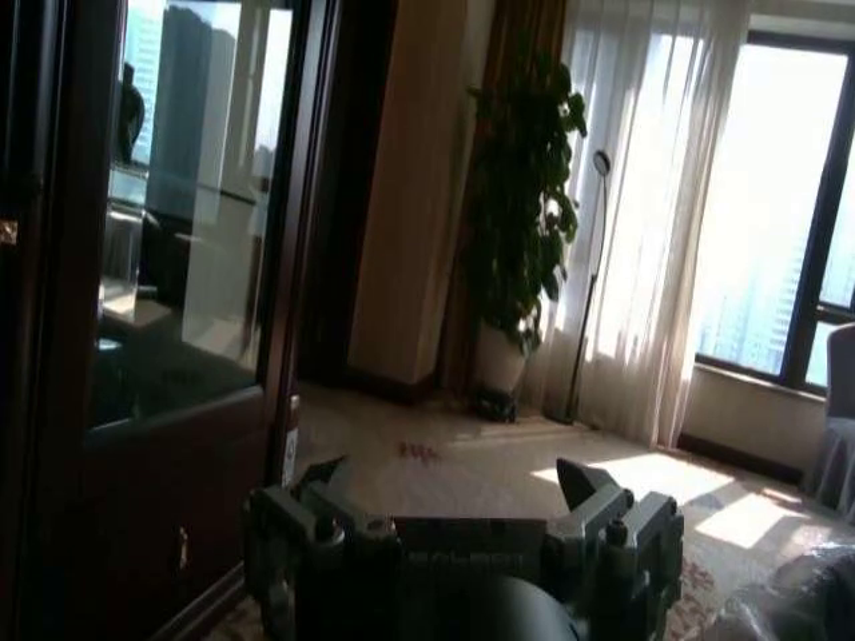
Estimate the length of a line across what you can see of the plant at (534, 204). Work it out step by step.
Actual size ≈ 64.3 cm
Opposite edges: (471, 202), (576, 206)
Size in pixels = √((576 − 471)² + (206 − 202)²) = 105 px
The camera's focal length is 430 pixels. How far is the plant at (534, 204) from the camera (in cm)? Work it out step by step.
Distance = focal length × actual size / size in pixels = 430 × 64.3 / 105 = 263.3 cm
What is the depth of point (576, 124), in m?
2.472
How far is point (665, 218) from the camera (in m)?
2.992
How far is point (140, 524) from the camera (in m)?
0.660
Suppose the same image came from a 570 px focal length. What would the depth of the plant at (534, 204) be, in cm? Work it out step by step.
Distance = focal length × actual size / size in pixels = 570 × 64.3 / 105 = 349.1 cm
